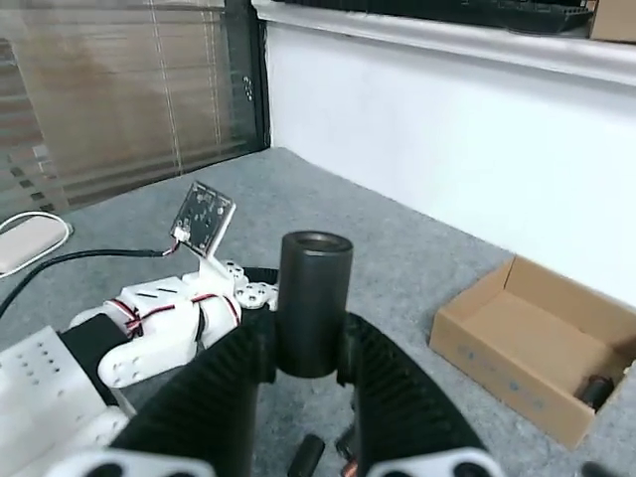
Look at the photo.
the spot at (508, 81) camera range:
0.516 m
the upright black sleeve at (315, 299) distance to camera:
0.106 m
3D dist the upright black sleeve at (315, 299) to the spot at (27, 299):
0.521 m
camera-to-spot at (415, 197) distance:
0.680 m
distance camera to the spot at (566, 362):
0.440 m
